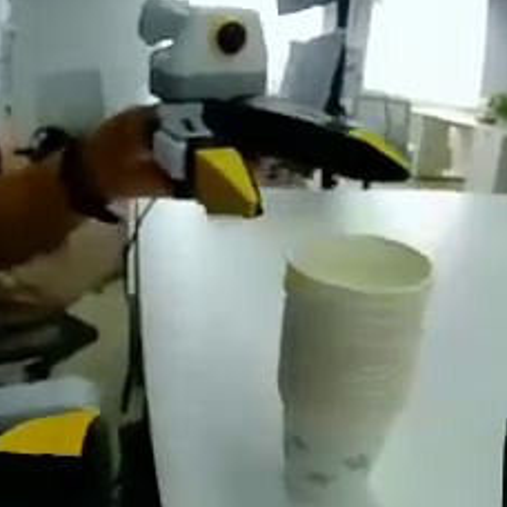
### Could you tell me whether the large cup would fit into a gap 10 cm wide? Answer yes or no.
Yes

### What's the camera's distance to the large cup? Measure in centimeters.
20 cm

